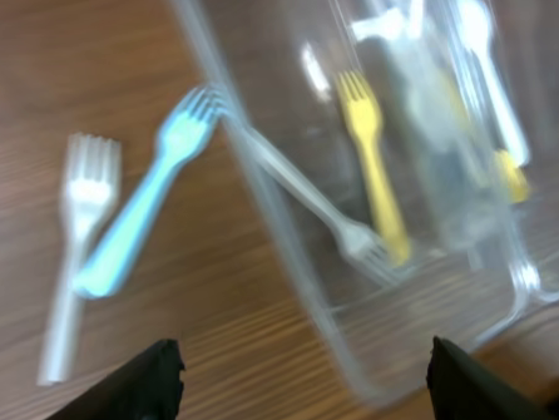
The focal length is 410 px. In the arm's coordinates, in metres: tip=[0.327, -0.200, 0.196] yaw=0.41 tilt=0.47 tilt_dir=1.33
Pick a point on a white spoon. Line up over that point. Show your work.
White spoon: at (475, 14)
Where the gripper would land: (220, 235)
Error right in the image ~ 0.198 m
Error up in the image ~ 0.174 m
Image right, in the arm's axes = (cos(yaw), sin(yaw)) = (cos(0.41), sin(0.41)) = (0.917, 0.399)
Image up, in the arm's axes = (-sin(yaw), cos(yaw)) = (-0.399, 0.917)
Move = error right * image right + error up * image up = 0.198 * (0.917, 0.399) + 0.174 * (-0.399, 0.917) = (0.112, 0.239) m
Target = tip + move = (0.327, -0.200) + (0.112, 0.239) = (0.439, 0.039) m
Length of the move = sqrt(0.112**2 + 0.239**2) = 0.264 m
Already lined up (within 0.02 m)? 0.264 >= 0.02, so no
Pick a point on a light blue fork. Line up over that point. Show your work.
Light blue fork: at (188, 126)
Where the gripper would land: (220, 235)
Error right in the image ~ -0.021 m
Error up in the image ~ 0.077 m
Image right, in the arm's axes = (cos(yaw), sin(yaw)) = (cos(0.41), sin(0.41)) = (0.917, 0.399)
Image up, in the arm's axes = (-sin(yaw), cos(yaw)) = (-0.399, 0.917)
Move = error right * image right + error up * image up = -0.021 * (0.917, 0.399) + 0.077 * (-0.399, 0.917) = (-0.050, 0.062) m
Target = tip + move = (0.327, -0.200) + (-0.050, 0.062) = (0.277, -0.138) m
Length of the move = sqrt((-0.050)**2 + 0.062**2) = 0.080 m
Already lined up (within 0.02 m)? 0.080 >= 0.02, so no
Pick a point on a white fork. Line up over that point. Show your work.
White fork: at (90, 183)
Where the gripper would land: (220, 235)
Error right in the image ~ -0.083 m
Error up in the image ~ 0.036 m
Image right, in the arm's axes = (cos(yaw), sin(yaw)) = (cos(0.41), sin(0.41)) = (0.917, 0.399)
Image up, in the arm's axes = (-sin(yaw), cos(yaw)) = (-0.399, 0.917)
Move = error right * image right + error up * image up = -0.083 * (0.917, 0.399) + 0.036 * (-0.399, 0.917) = (-0.090, 0.000) m
Target = tip + move = (0.327, -0.200) + (-0.090, 0.000) = (0.237, -0.200) m
Length of the move = sqrt((-0.090)**2 + 0.000**2) = 0.090 m
Already lined up (within 0.02 m)? 0.090 >= 0.02, so no
